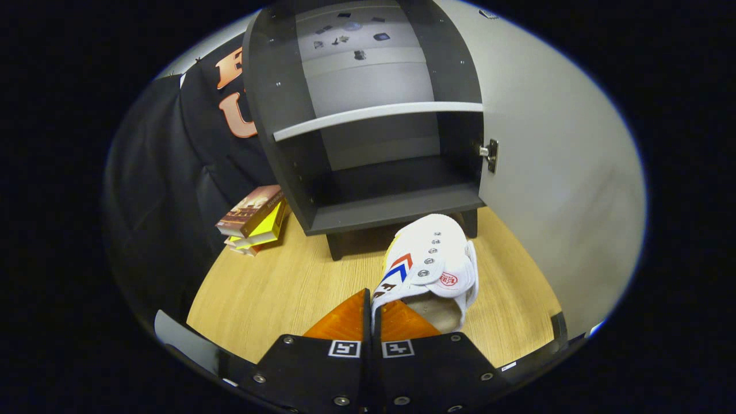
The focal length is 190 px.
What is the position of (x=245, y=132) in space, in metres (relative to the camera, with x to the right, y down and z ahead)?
(-0.537, -0.397, 0.587)

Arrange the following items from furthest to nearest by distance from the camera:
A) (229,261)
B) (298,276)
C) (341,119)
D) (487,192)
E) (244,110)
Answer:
(244,110) → (229,261) → (298,276) → (487,192) → (341,119)

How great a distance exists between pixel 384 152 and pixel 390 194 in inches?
8.50

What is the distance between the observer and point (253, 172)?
28.03 inches

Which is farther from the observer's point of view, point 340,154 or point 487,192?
point 340,154

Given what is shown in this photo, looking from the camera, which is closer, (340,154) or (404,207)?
(404,207)

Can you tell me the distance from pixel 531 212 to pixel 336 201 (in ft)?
1.160

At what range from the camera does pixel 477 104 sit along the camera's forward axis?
0.686 feet

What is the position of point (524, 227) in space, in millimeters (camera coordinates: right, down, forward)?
(208, 20, 198)

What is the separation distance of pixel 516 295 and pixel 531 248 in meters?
0.137

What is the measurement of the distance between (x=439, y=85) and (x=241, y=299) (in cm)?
77.3

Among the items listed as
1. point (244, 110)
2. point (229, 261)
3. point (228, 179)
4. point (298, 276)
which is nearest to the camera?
point (298, 276)

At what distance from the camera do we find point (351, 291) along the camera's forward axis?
0.327 m

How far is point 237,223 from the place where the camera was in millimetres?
417

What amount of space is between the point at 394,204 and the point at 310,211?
0.511ft

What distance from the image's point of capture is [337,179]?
0.493 metres

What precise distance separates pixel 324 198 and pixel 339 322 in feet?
1.151

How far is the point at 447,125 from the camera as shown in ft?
1.331

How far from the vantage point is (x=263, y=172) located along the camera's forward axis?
71.4cm

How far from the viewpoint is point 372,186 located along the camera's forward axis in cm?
42.7

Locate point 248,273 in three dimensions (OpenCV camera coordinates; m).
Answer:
(-0.334, 0.183, 0.402)

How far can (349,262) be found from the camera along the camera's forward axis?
391 mm

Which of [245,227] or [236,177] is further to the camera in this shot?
[236,177]
